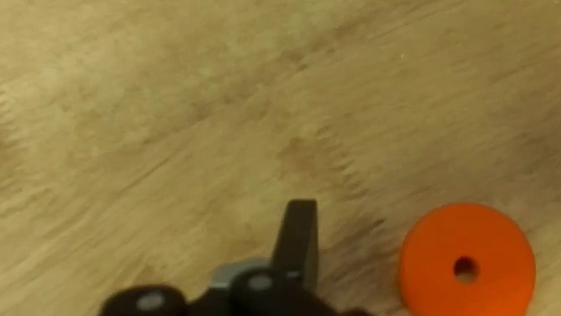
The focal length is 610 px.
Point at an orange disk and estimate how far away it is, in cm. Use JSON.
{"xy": [467, 264], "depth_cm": 17.1}
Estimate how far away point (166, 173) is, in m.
0.18
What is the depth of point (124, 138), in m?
0.18
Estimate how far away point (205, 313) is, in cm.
11.3
